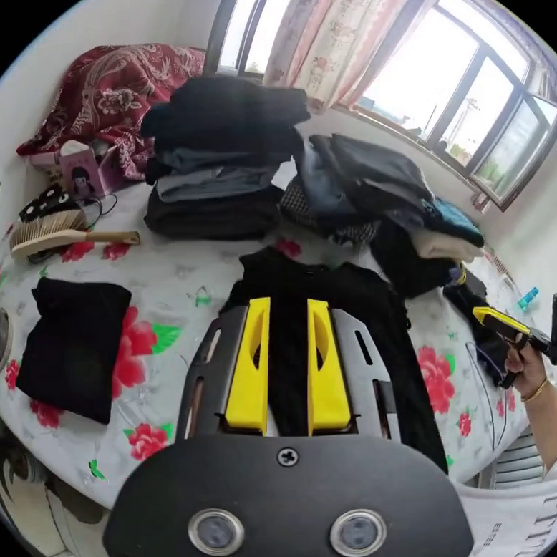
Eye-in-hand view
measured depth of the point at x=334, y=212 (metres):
0.473
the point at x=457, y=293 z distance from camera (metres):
0.637
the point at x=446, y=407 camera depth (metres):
0.366
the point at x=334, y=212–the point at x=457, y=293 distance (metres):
0.666
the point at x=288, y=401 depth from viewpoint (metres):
0.333
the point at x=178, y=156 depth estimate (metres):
0.421
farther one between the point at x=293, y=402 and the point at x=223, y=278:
point at x=223, y=278
